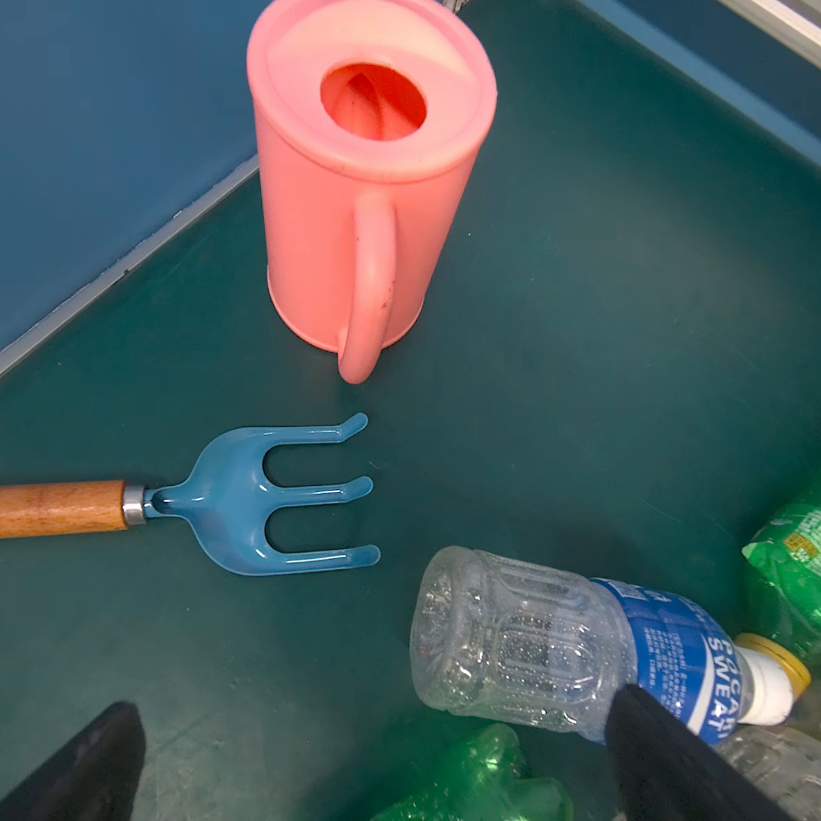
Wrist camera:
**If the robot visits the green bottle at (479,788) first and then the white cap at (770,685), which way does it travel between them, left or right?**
right

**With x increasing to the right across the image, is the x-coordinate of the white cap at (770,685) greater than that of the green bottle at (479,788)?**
yes

